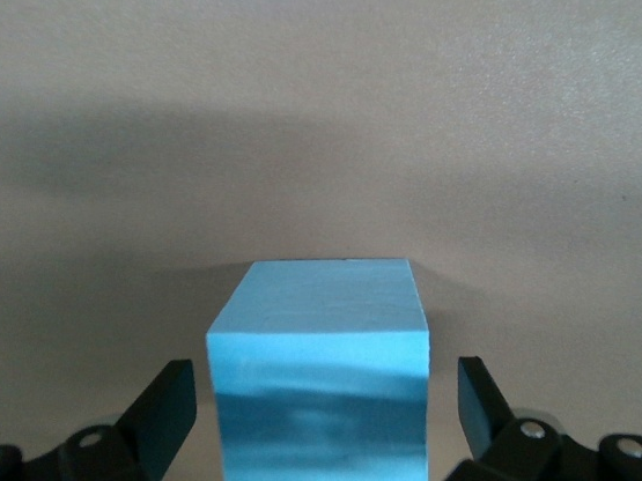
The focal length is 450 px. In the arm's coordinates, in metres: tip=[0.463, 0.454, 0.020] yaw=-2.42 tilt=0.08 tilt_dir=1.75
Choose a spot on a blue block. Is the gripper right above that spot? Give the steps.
Blue block: pixel (319, 383)
Spot straight below the gripper: (327, 368)
Offset right in the picture ≈ 0.002 m
Offset up in the picture ≈ 0.019 m (measured in the arm's xy plane; from this camera angle, the point appears below the landing spot)
Picture right, in the arm's axes = (cos(yaw), sin(yaw)) = (cos(-2.42), sin(-2.42)) = (-0.751, -0.661)
Picture up, in the arm's axes = (-sin(yaw), cos(yaw)) = (0.661, -0.751)
Move = offset right × picture right + offset up × picture up = 0.002 × (-0.751, -0.661) + 0.019 × (0.661, -0.751) = (0.011, -0.016) m
New position = tip + move = (0.463, 0.454) + (0.011, -0.016) = (0.474, 0.438) m
Distance to move = √(0.011² + (-0.016)²) = 0.019 m
Lined up (within 0.02 m)? 0.019 < 0.02, so yes
